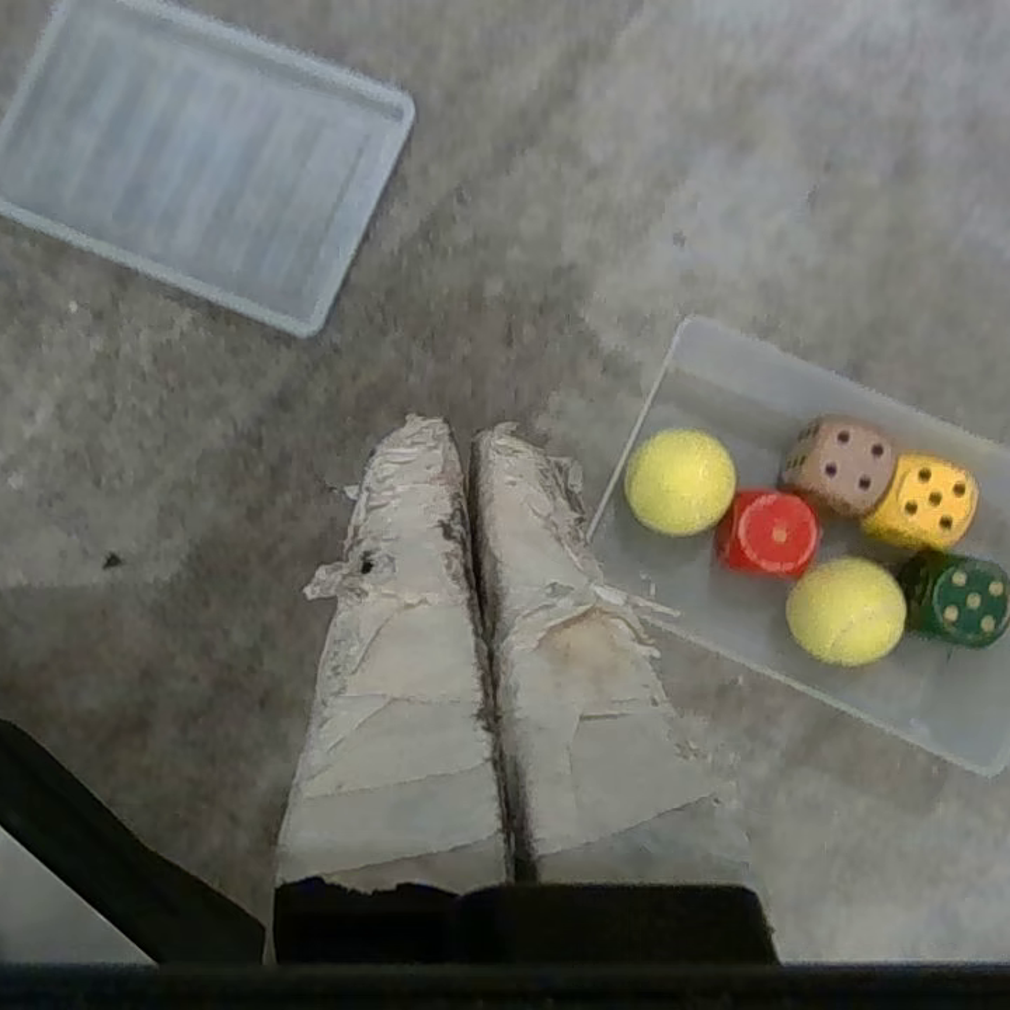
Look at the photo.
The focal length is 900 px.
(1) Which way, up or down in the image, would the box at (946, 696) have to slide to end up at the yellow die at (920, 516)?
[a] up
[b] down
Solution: a
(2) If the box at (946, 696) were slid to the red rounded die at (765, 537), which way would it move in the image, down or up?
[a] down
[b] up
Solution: b
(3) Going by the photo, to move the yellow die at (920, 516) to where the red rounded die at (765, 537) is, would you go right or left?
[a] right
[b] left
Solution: b
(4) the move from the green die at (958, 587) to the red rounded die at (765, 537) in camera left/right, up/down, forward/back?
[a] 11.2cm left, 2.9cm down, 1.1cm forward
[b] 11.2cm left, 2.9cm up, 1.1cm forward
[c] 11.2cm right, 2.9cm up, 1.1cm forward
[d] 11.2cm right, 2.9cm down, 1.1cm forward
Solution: b
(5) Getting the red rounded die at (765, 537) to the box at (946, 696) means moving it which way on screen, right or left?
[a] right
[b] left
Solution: a
